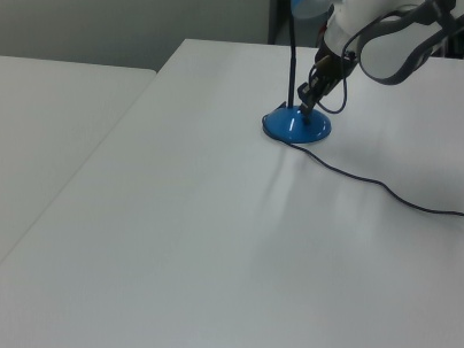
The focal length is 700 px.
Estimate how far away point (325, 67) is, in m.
1.27
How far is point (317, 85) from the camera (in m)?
1.30
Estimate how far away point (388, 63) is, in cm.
108.2
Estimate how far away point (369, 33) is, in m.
1.10
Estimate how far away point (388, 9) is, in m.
1.14
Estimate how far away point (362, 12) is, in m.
1.16
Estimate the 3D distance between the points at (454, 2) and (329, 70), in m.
0.30
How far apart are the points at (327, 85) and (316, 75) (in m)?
0.03
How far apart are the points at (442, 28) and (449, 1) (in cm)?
3.9
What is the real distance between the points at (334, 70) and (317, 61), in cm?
3.9
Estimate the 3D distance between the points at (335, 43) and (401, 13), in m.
0.14
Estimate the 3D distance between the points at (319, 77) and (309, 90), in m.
0.03
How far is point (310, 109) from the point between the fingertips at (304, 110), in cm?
1.8
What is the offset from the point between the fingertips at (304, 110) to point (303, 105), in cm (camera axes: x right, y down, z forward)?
-0.8, -0.7, -2.6
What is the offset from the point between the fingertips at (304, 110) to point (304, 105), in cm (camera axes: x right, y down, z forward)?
-0.6, -0.7, -2.8
